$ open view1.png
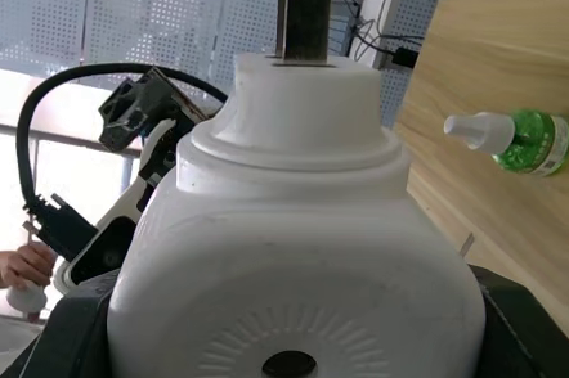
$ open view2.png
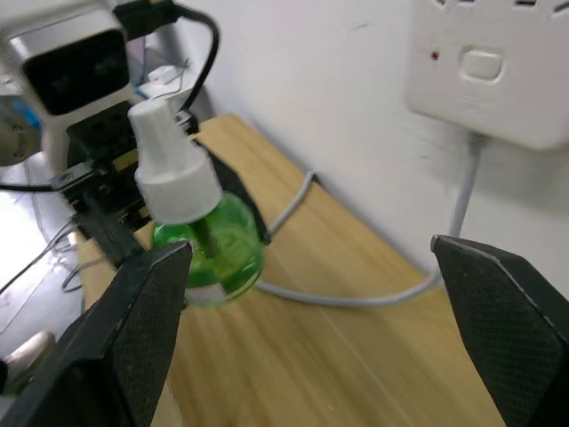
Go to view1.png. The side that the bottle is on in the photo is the right.
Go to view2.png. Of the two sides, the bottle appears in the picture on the left.
